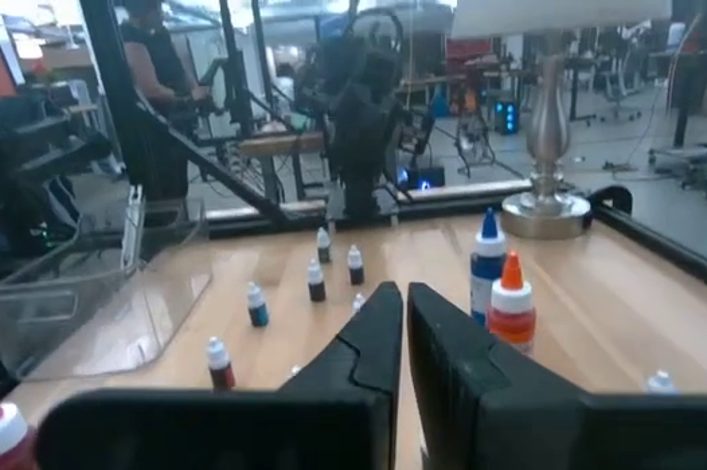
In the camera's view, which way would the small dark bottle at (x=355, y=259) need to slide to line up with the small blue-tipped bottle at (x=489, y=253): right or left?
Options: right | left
right
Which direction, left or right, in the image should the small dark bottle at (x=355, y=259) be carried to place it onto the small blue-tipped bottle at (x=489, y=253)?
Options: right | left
right
